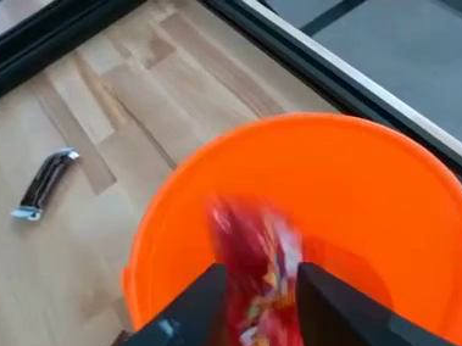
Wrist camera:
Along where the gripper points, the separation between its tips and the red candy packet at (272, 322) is 44 millimeters.
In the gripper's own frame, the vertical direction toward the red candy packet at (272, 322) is down.
